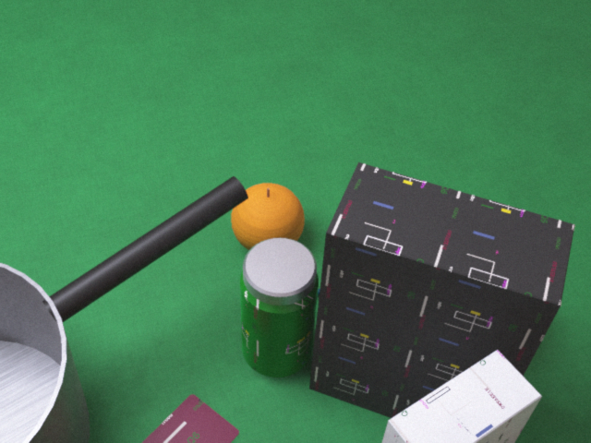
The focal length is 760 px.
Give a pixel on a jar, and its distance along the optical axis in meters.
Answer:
[278, 306], 0.567 meters

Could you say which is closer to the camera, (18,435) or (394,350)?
(394,350)

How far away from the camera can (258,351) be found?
2.024 feet

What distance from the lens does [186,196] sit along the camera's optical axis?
0.780 m

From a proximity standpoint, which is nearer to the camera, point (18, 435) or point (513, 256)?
point (513, 256)

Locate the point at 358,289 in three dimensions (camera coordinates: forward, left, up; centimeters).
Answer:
(51.6, -4.3, -4.6)

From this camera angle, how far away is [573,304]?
710mm

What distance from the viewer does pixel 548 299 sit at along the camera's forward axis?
457 millimetres

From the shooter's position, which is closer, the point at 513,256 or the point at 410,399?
the point at 513,256

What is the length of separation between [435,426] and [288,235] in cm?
30.2

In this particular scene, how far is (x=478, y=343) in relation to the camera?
0.511 meters

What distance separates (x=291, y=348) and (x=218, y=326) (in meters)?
0.096

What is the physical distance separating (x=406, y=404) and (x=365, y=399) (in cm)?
3.6

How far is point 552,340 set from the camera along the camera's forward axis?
2.241 ft

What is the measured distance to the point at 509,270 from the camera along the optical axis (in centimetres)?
47.0

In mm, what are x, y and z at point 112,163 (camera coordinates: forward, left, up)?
(806, 194, 61)

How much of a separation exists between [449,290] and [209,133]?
43.3 cm

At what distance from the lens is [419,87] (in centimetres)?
90.9
